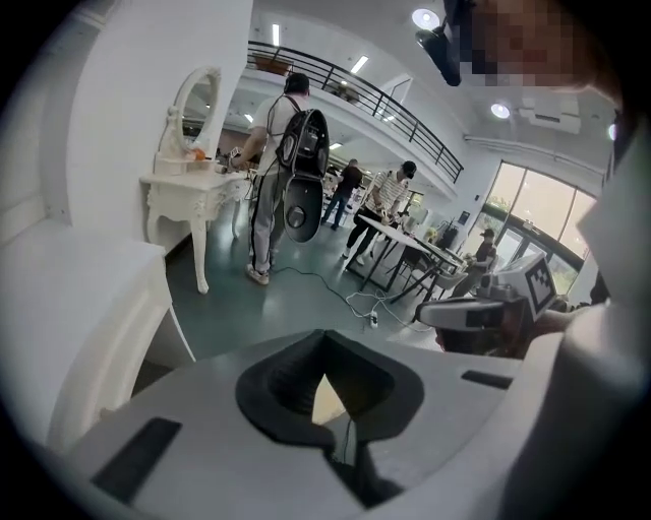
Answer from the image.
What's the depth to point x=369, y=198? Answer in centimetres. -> It's 216.0 centimetres away.
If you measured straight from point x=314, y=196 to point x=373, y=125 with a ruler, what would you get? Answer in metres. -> Somewhere around 3.741 metres.
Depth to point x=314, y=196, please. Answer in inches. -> Roughly 43.4 inches.
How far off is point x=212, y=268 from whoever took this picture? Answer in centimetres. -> Point x=212, y=268 sits about 121.2 centimetres away.
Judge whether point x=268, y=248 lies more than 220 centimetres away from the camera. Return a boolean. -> false
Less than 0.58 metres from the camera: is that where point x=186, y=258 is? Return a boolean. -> false
